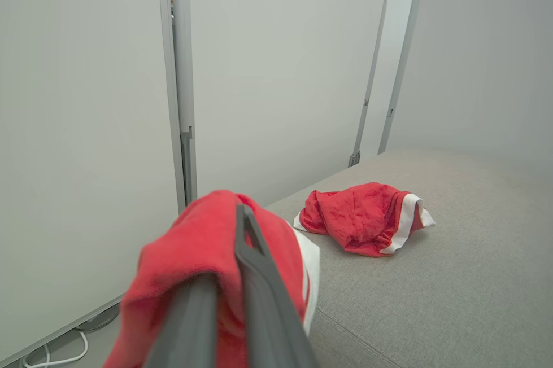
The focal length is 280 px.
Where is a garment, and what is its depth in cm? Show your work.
Position in the image: (371, 215)
Opposite edges: (307, 198), (411, 232)
Size in the image = √((411 − 307)² + (232 − 198)²) = 109 px
Actual size ≈ 18.5 cm
Depth = focal length × actual size / size in the image = 280 × 18.5 / 109 = 47.5 cm
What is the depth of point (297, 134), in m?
1.08
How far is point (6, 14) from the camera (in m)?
0.41
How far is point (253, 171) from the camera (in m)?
0.97
